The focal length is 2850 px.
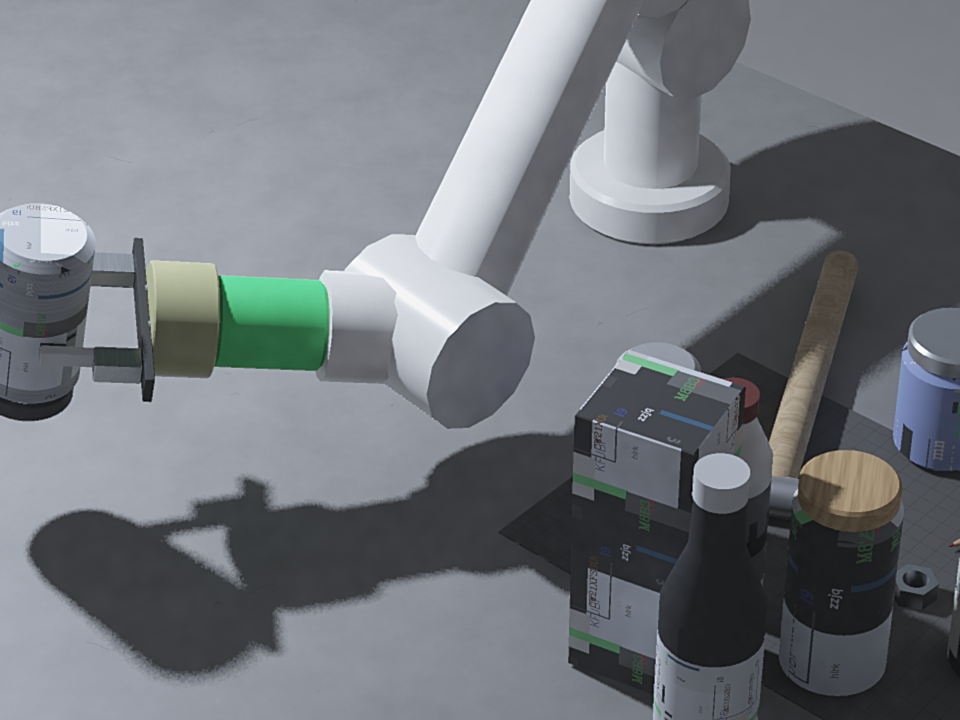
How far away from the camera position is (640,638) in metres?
1.694

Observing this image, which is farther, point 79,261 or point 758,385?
point 758,385

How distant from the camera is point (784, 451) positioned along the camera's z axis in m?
1.860

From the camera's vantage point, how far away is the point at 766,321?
6.622ft

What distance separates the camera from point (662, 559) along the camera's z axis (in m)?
1.648

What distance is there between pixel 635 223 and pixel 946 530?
0.372 meters

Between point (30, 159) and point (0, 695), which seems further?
point (30, 159)

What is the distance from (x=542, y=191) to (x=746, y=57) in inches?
69.77

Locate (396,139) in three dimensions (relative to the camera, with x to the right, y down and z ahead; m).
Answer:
(-0.065, -0.171, 2.206)

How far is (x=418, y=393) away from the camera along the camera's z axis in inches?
69.74

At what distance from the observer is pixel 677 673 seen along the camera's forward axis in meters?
1.584

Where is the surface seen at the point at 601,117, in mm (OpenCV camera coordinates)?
(95, -190, 2231)

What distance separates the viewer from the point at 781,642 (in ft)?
5.644

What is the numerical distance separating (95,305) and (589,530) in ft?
1.706

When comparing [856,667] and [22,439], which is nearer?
[856,667]

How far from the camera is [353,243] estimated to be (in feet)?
6.873

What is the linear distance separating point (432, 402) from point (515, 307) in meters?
0.080
